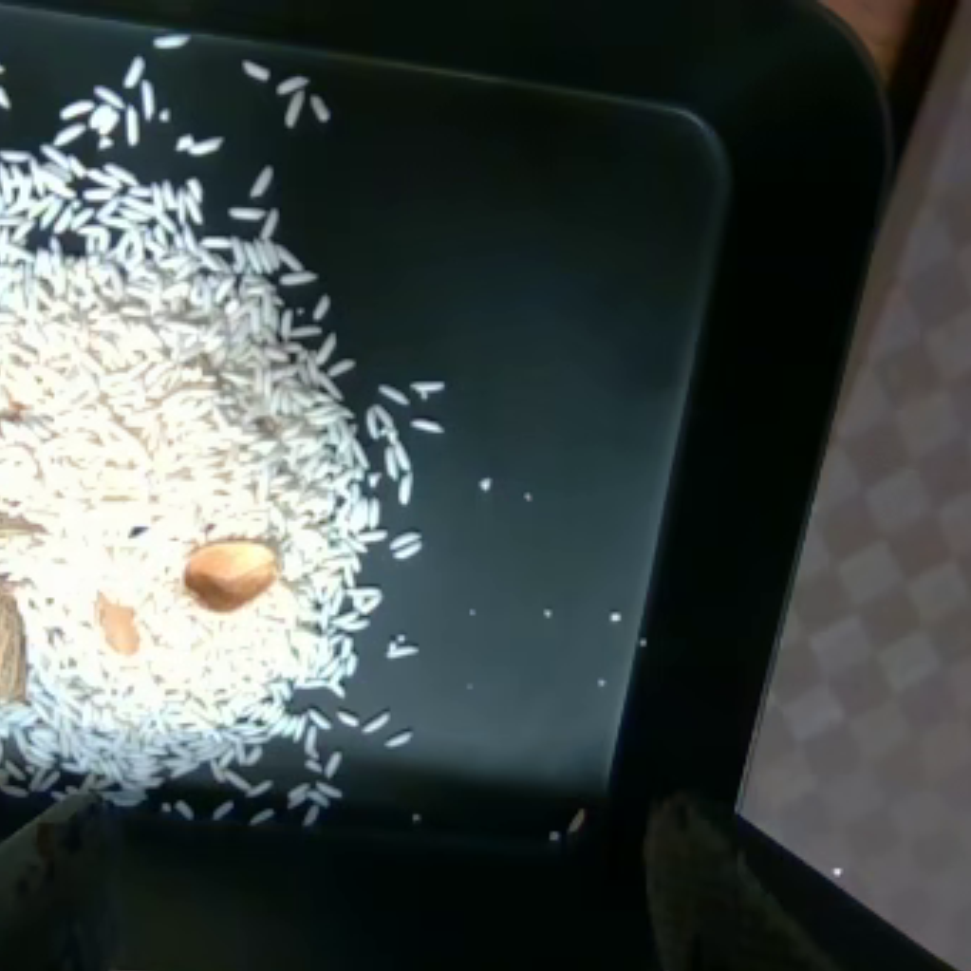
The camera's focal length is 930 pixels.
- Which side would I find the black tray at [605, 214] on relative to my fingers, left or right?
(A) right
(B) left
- A
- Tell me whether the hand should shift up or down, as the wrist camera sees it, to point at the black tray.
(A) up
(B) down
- A
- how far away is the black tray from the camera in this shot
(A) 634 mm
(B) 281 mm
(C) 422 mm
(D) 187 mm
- D
